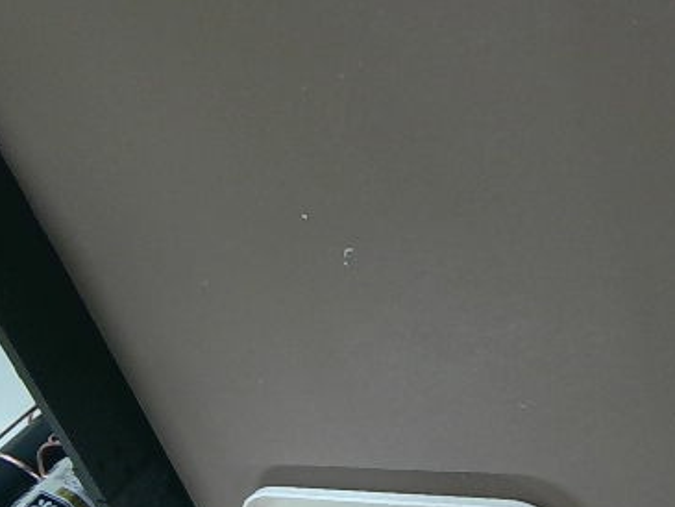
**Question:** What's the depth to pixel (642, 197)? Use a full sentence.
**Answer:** The estimated depth of pixel (642, 197) from the camera is 32 centimetres.

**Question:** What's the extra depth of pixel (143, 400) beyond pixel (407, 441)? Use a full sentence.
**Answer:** Relative to pixel (407, 441), pixel (143, 400) is further back by 9 centimetres.

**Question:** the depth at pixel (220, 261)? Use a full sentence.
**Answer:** From the lens, pixel (220, 261) is about 45 centimetres away.

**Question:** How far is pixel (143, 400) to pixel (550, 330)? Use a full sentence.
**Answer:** Measured point to point, pixel (143, 400) and pixel (550, 330) are 28 centimetres apart.

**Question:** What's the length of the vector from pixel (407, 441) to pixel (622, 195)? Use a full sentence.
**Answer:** A string stretched from pixel (407, 441) to pixel (622, 195) would measure 19 centimetres.

